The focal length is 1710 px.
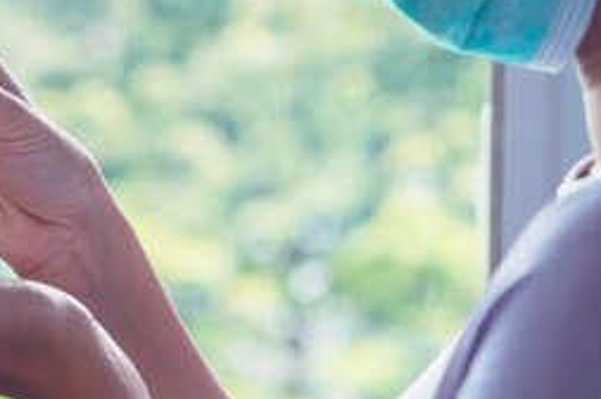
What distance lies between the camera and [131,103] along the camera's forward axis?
102 inches

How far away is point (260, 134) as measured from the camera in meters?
2.68

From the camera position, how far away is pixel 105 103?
2582mm

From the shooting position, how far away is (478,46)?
1037mm

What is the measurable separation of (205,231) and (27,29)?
1.64 feet

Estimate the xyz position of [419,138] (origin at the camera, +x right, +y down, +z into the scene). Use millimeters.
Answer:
(162, -83, 2367)

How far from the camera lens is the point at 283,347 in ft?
8.79

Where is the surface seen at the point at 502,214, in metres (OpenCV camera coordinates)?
(0.18, 0.01, 1.54)

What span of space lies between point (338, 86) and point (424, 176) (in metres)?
0.25

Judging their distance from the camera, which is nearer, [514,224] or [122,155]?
[514,224]

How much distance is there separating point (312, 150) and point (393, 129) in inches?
9.4

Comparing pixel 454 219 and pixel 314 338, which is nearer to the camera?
pixel 454 219

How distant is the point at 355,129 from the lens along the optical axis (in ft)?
8.39

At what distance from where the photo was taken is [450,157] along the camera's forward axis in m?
2.19

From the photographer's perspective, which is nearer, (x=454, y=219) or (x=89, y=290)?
(x=89, y=290)

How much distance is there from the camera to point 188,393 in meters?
1.21

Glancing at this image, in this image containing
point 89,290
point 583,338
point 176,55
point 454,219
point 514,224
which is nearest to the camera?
point 583,338

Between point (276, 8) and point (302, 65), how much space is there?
0.32 ft

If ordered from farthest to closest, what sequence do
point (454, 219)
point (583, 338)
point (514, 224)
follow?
1. point (454, 219)
2. point (514, 224)
3. point (583, 338)

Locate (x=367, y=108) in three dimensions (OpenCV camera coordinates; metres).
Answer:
(0.10, -0.13, 2.51)

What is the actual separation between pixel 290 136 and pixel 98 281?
146 centimetres

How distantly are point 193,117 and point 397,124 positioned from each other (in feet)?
1.26

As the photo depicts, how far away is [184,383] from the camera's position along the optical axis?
3.98ft
